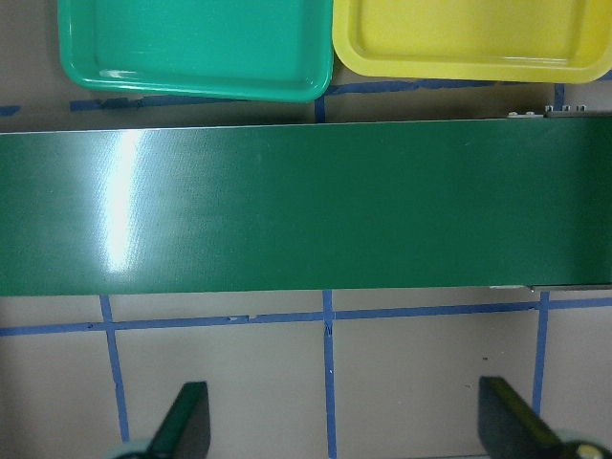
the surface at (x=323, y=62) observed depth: 0.415 m.
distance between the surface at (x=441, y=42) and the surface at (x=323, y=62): 0.118 m.
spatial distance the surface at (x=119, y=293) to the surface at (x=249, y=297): 0.136 m.
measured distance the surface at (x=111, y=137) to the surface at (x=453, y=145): 0.299 m.
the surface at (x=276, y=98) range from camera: 0.418 m.
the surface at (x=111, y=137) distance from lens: 0.386 m.
